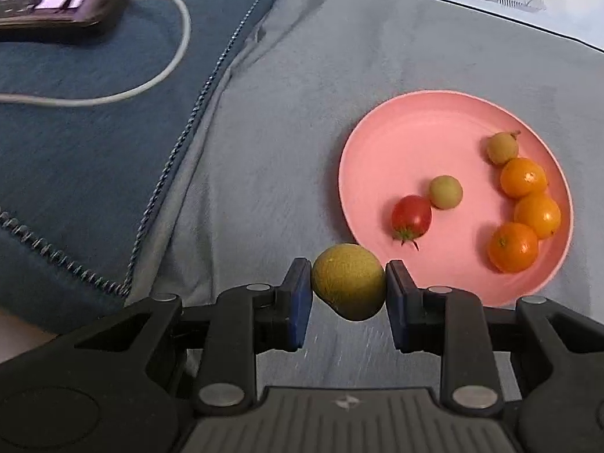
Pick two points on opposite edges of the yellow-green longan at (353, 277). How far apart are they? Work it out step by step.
Real size ≈ 2.2 cm
Edges: (329, 306), (374, 255)
Size in the image = sqrt((374 - 329)^2 + (306 - 255)^2) = 68 px
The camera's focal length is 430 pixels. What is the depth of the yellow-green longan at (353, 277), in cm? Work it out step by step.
Depth = focal length * real size / size in the image = 430 * 2.2 / 68 = 13.9 cm
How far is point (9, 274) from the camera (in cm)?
15.6
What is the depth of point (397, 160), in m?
0.35
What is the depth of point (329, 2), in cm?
45.7
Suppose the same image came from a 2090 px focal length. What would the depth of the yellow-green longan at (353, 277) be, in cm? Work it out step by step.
Depth = focal length * real size / size in the image = 2090 * 2.2 / 68 = 67.6 cm
